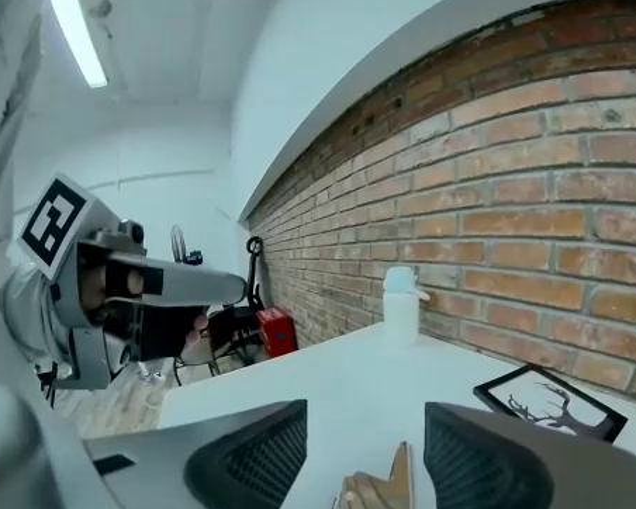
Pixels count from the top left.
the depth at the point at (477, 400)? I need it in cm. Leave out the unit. 20.9
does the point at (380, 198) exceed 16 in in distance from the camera Yep
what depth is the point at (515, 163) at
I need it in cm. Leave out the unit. 26.8
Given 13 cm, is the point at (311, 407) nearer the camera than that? Nope
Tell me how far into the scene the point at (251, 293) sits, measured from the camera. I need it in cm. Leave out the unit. 210.0
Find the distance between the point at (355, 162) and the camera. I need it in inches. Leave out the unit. 27.1
